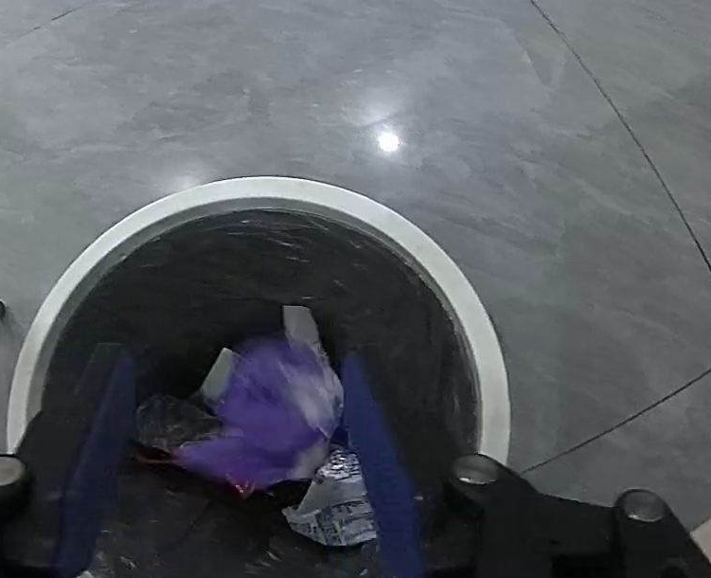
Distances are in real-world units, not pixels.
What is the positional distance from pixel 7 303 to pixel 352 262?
1.542 ft

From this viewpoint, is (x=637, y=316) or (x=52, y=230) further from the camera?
(x=52, y=230)

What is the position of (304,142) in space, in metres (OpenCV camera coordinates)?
(-0.054, -0.160, 0.625)

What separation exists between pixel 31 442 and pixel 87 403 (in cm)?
1.4

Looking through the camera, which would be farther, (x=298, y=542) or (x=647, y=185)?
(x=647, y=185)

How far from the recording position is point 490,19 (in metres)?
0.666

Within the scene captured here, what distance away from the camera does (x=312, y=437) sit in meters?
0.381

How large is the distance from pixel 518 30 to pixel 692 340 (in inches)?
16.36

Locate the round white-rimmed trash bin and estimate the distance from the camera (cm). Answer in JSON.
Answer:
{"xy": [258, 501], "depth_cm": 41.2}

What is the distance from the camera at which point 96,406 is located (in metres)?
0.096

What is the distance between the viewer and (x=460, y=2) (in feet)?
2.225

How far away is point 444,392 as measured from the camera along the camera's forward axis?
314 mm

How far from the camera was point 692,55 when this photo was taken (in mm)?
626

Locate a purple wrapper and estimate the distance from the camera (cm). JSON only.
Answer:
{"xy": [260, 421], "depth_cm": 37.1}

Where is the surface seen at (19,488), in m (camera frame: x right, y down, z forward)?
(-0.047, 0.031, 0.072)

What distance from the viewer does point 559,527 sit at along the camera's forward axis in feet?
0.263

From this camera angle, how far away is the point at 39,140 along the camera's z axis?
2.181 feet

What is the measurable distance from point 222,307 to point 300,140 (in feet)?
0.962
